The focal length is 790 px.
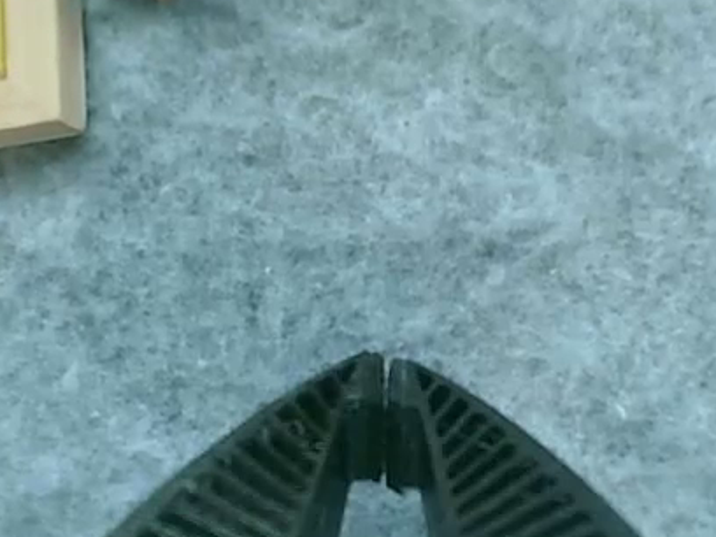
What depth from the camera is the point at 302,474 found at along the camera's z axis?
0.101m

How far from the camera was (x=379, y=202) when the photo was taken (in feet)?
0.474

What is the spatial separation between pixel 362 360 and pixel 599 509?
46mm

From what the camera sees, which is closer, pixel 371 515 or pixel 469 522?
pixel 469 522

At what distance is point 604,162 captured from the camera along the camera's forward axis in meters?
0.137

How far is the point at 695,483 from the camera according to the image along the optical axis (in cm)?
12.9

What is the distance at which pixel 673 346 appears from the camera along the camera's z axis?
0.132 meters

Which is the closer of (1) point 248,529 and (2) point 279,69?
(1) point 248,529

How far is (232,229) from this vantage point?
0.150m

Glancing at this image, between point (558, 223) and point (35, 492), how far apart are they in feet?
0.346

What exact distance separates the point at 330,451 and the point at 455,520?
0.81 inches

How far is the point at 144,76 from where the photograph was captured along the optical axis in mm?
156

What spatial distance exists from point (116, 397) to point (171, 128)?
0.051m

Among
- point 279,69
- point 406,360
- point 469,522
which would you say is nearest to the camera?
point 469,522

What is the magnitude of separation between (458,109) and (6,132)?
83 mm

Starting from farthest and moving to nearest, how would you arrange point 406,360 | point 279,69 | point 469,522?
point 279,69 > point 406,360 > point 469,522

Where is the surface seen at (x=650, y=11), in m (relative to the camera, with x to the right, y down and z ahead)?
(0.053, -0.047, 0.138)

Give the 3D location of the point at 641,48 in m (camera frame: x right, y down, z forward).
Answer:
(0.051, -0.040, 0.137)

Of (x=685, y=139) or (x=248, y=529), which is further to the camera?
(x=685, y=139)

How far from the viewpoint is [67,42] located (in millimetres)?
155

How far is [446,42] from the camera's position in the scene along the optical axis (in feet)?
0.474

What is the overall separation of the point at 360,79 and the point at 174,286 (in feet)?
0.169

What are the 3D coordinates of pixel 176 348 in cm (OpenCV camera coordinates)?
(-3.3, 1.4, 14.9)
